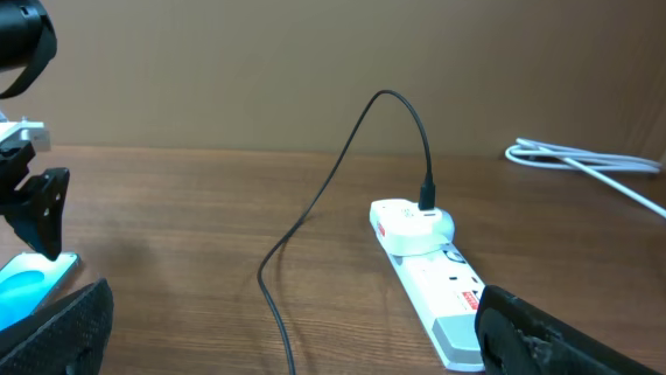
Prompt: In standard image coordinates, is the x value of the phone greater than half the image width?
Response: no

Prompt: From the viewpoint of someone looking back toward the camera, is the phone right of the white power strip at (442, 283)?
Response: yes

Prompt: Which direction, left or right, would the white power strip travel in this view if relocated farther from the gripper on the same side?
Response: right

